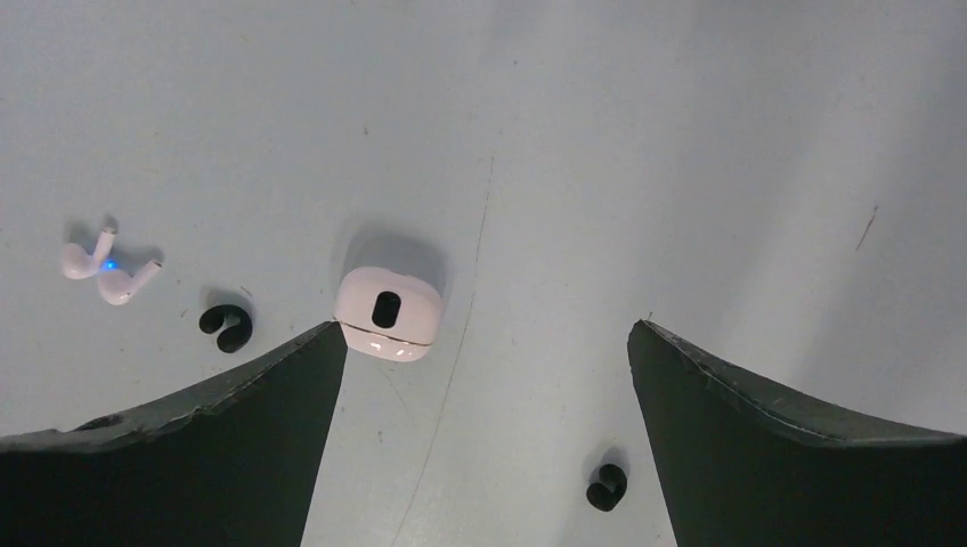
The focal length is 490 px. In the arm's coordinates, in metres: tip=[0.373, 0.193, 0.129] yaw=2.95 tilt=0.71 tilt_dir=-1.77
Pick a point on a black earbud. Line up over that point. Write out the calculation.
Black earbud: pixel (222, 313)
Where the gripper would land: (485, 270)
Gap right in the image ≈ -0.140 m
Gap up in the image ≈ -0.023 m
Image right, in the arm's axes = (cos(yaw), sin(yaw)) = (cos(2.95), sin(2.95)) = (-0.982, 0.190)
Image up, in the arm's axes = (-sin(yaw), cos(yaw)) = (-0.190, -0.982)
Move = gap right * image right + gap up * image up = -0.140 * (-0.982, 0.190) + (-0.023) * (-0.190, -0.982) = (0.142, -0.004) m
Target = tip + move = (0.373, 0.193) + (0.142, -0.004) = (0.515, 0.189) m
Distance to move = sqrt(0.142^2 + (-0.004)^2) = 0.142 m
Lined up already (within 0.02 m)? 0.142 >= 0.02, so no
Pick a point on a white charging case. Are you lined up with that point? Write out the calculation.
White charging case: pixel (388, 312)
Where the gripper would land: (485, 270)
Gap right in the image ≈ -0.050 m
Gap up in the image ≈ -0.020 m
Image right, in the arm's axes = (cos(yaw), sin(yaw)) = (cos(2.95), sin(2.95)) = (-0.982, 0.190)
Image up, in the arm's axes = (-sin(yaw), cos(yaw)) = (-0.190, -0.982)
Move = gap right * image right + gap up * image up = -0.050 * (-0.982, 0.190) + (-0.020) * (-0.190, -0.982) = (0.053, 0.010) m
Target = tip + move = (0.373, 0.193) + (0.053, 0.010) = (0.426, 0.203) m
Distance to move = sqrt(0.053^2 + 0.010^2) = 0.054 m
Lined up (within 0.02 m)? 0.054 >= 0.02, so no
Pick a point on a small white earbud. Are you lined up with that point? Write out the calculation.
Small white earbud: pixel (79, 262)
Where the gripper would land: (485, 270)
Gap right in the image ≈ -0.214 m
Gap up in the image ≈ 0.004 m
Image right, in the arm's axes = (cos(yaw), sin(yaw)) = (cos(2.95), sin(2.95)) = (-0.982, 0.190)
Image up, in the arm's axes = (-sin(yaw), cos(yaw)) = (-0.190, -0.982)
Move = gap right * image right + gap up * image up = -0.214 * (-0.982, 0.190) + 0.004 * (-0.190, -0.982) = (0.209, -0.045) m
Target = tip + move = (0.373, 0.193) + (0.209, -0.045) = (0.582, 0.148) m
Distance to move = sqrt(0.209^2 + (-0.045)^2) = 0.214 m
Lined up (within 0.02 m)? 0.214 >= 0.02, so no
